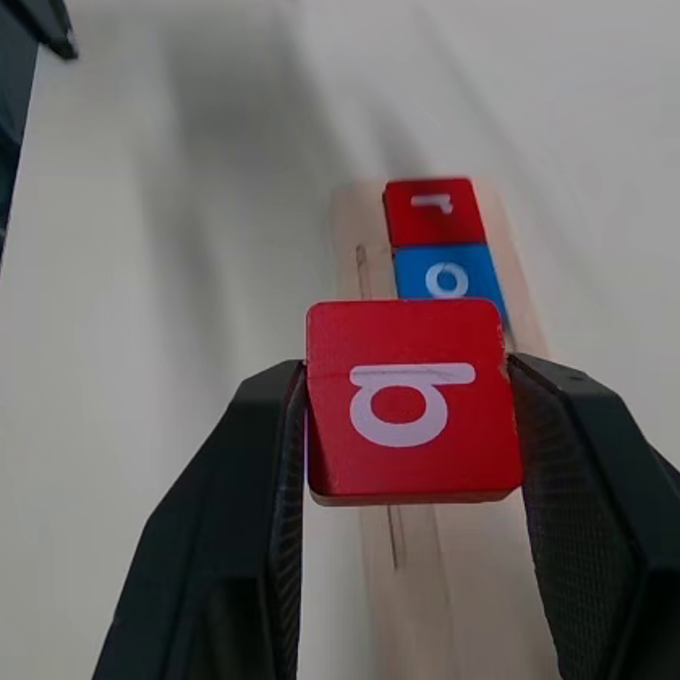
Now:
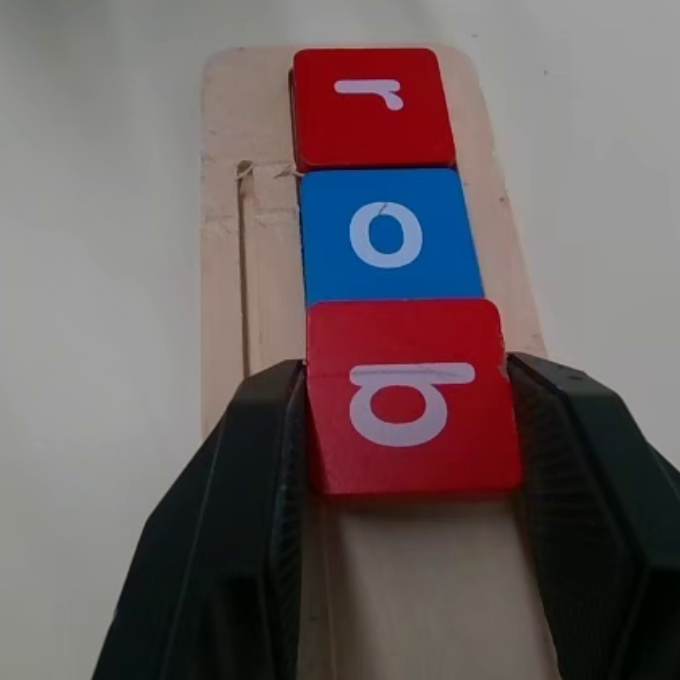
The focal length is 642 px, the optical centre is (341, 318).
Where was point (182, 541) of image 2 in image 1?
on the gripper
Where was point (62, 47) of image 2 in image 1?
[233, 226]
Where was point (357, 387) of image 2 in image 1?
moved
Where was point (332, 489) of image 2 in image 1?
on the gripper
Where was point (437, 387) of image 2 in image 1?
moved
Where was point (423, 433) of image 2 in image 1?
moved
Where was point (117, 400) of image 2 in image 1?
hidden
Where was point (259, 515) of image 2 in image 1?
on the gripper
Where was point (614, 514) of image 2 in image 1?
on the gripper
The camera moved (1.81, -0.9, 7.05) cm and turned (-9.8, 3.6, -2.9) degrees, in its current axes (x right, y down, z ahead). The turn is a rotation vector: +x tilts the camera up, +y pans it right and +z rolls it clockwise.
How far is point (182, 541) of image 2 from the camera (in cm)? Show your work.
Match in image 1: it moves with the camera, so can't triangulate
Estimated depth ≈ 6.2 cm
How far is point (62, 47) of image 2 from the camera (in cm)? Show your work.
Match in image 1: (233, 226)
Lens distortion: small
Without the rotation = (233, 226) rotated by (9.8, -3.6, 2.9) degrees = (193, 101)
Shift in x = 193 − 62 = 131 px
Pixels from centre = 193 − 341 = -148 px
Depth = (focal length × move right − pixels from centre × move ahead) ÷ shift = (642 × 1.81 − (-148) × 7.05) ÷ 131 = (1162.02 − (-1043.4)) ÷ 131 = 2205.42 ÷ 131 = 16.8 cm
